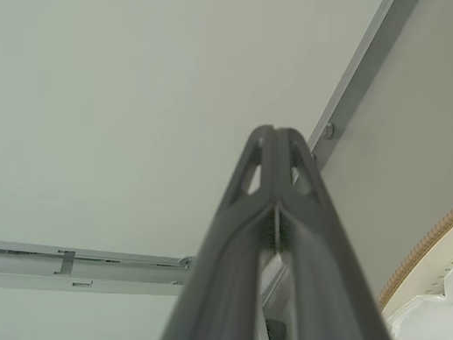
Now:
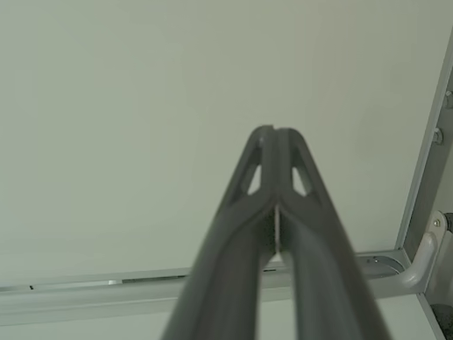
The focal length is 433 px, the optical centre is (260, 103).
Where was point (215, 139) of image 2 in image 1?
[91, 113]
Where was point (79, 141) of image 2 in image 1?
out of view
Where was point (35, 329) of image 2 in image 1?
out of view
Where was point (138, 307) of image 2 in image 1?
out of view
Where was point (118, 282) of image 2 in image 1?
out of view
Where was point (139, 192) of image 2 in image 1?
out of view
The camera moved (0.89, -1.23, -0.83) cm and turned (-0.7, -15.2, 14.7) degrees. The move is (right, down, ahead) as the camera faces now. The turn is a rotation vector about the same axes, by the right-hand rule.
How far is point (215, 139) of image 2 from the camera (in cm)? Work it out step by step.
Match in image 1: (91, 113)
Lens distortion: small
With the camera's turn undone = (91, 113) rotated by (0.7, 15.2, -14.7) degrees = (219, 133)
Shift in y = 133 - 139 = -6 px, too small to triangulate
Depth by eye ≈ 81.9 cm
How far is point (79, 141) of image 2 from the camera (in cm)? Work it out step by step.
Match in image 1: out of view, so can't triangulate
Depth by eye ≈ 78.0 cm
